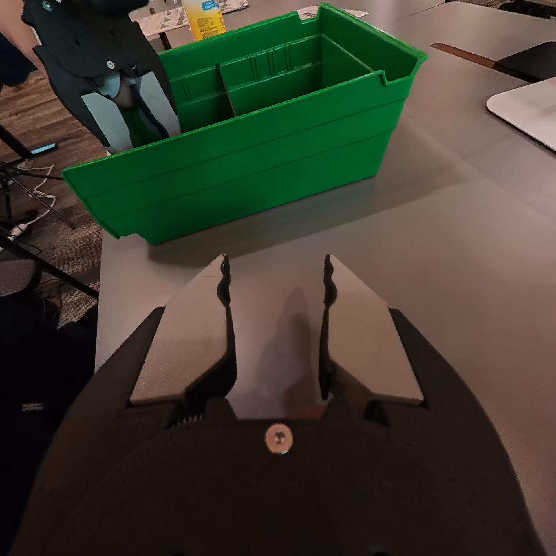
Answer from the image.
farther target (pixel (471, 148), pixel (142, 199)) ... pixel (471, 148)
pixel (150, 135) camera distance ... 27.9 centimeters
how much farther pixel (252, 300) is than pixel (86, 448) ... 15.4 centimeters
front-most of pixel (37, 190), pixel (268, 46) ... pixel (268, 46)
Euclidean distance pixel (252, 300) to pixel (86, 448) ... 15.7 centimeters
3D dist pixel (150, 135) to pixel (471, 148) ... 36.9 centimeters
